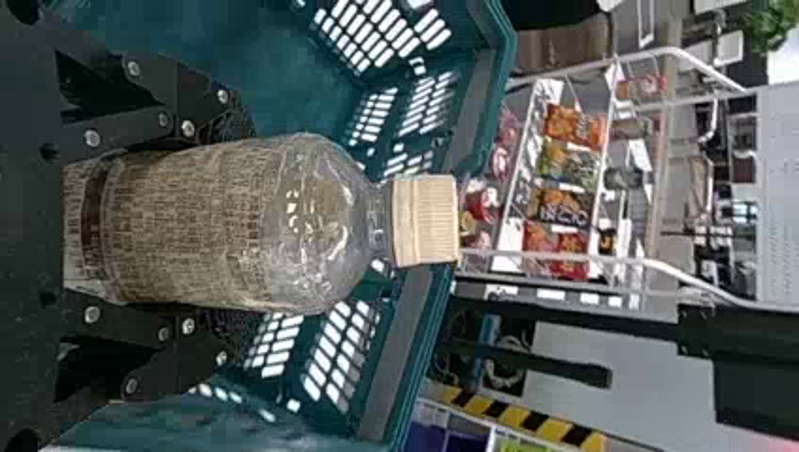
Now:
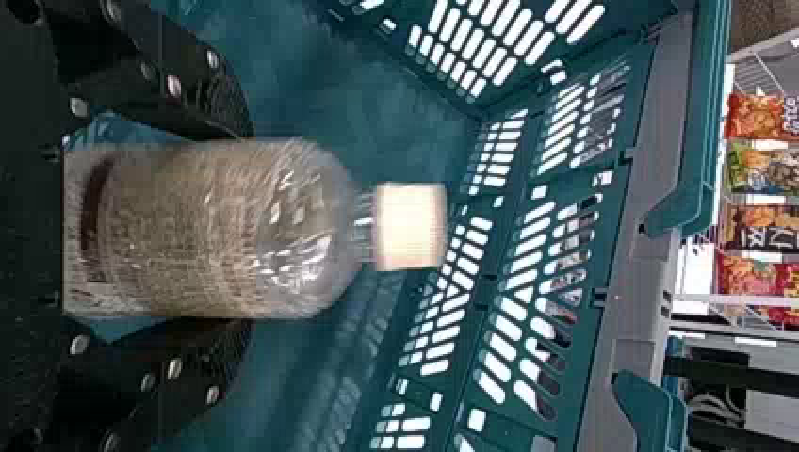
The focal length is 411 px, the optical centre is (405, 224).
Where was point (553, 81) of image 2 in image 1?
[416, 72]
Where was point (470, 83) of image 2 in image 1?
[357, 61]
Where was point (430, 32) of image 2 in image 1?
[332, 16]
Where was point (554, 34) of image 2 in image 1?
[419, 41]
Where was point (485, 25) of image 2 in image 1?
[374, 22]
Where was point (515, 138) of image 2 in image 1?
[386, 108]
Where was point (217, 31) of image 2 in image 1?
out of view
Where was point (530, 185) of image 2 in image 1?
[392, 142]
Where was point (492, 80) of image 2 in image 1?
[374, 62]
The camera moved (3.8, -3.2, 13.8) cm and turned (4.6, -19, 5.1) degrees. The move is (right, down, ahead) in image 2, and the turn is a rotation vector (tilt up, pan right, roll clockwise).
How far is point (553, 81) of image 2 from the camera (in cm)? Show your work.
In image 1: (416, 72)
Lens distortion: small
Without the rotation = (416, 72) rotated by (-4.6, 19, -5.1) degrees = (543, 94)
Parallax in y = 94 - 81 = 13 px
Pixels from centre = 94 - 224 = -130 px
Depth = (focal length * move down - pixels from centre * move ahead) / parallax = (411 * (-3.2) - (-130) * 13.8) / 13 = (-1315.2 - (-1794)) / 13 = 478.8 / 13 = 36.8 cm
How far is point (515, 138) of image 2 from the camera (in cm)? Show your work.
In image 1: (386, 108)
Lens distortion: small
Without the rotation = (386, 108) rotated by (-4.6, 19, -5.1) degrees = (515, 136)
Parallax in y = 136 - 138 = -2 px, too small to triangulate
Depth: about 37.8 cm
